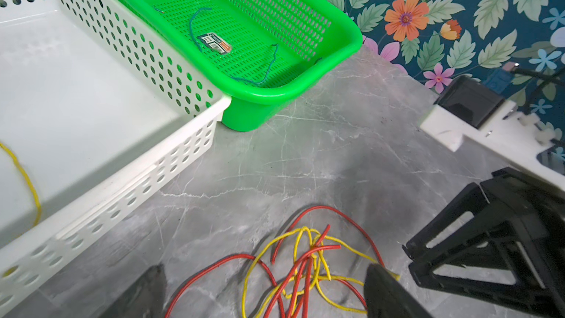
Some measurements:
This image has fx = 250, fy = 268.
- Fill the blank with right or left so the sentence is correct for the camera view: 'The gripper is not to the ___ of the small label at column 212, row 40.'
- Left.
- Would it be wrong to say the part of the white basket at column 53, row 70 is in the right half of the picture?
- Yes.
